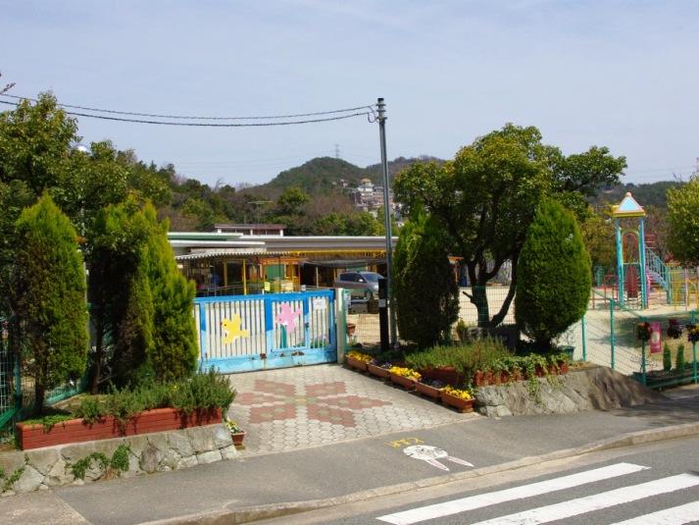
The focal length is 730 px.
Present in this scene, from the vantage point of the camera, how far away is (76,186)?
10505 mm

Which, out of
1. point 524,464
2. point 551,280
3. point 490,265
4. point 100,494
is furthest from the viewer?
point 490,265

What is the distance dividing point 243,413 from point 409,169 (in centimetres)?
696

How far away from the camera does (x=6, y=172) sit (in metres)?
10.4

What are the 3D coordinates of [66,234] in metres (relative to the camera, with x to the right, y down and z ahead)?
(-3.53, -0.35, 9.03)

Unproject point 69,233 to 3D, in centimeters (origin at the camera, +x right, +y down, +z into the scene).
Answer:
(-351, -37, 906)

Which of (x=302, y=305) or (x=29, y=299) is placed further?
(x=302, y=305)

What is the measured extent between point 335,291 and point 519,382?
4.43 m

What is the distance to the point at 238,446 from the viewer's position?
10139 mm

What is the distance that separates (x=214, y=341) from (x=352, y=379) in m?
2.80

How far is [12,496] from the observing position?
26.8 ft

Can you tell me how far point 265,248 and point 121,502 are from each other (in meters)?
26.6

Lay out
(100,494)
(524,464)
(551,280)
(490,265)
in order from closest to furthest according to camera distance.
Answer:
(100,494)
(524,464)
(551,280)
(490,265)

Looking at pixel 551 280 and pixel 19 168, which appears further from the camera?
pixel 551 280

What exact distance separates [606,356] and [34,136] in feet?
45.9

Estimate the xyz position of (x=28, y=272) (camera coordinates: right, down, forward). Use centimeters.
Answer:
(-393, 12, 886)

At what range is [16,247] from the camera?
30.7 feet

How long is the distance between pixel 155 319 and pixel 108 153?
284cm

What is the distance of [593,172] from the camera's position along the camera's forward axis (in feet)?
52.4

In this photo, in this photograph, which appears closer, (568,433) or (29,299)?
(29,299)

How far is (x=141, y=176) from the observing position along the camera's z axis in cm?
1185

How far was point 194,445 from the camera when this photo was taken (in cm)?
951

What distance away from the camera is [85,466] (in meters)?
8.71
